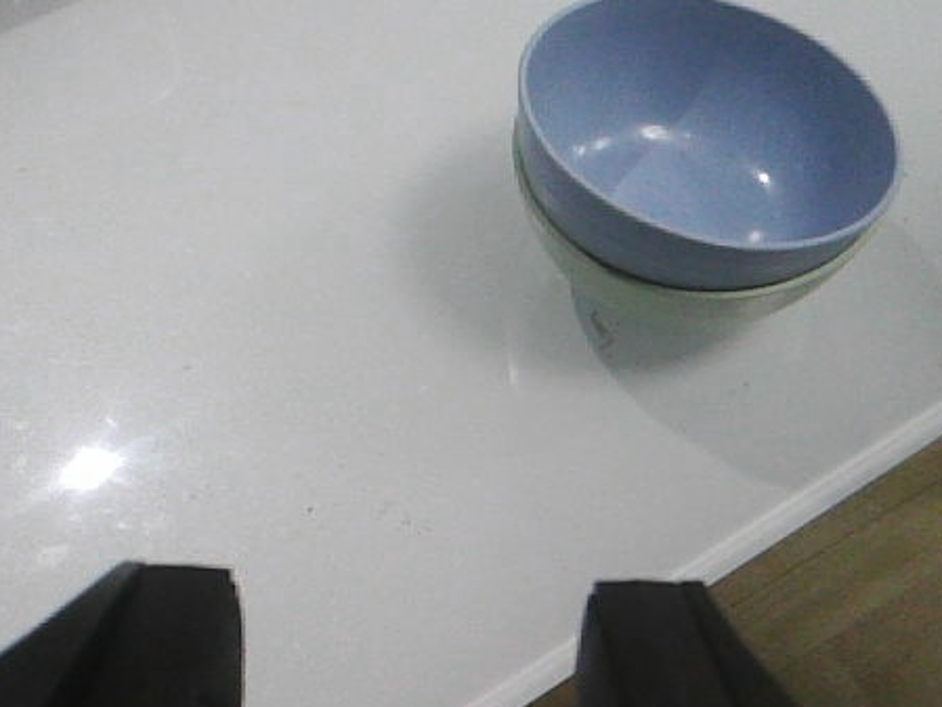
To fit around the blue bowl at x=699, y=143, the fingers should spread 0.13 m.
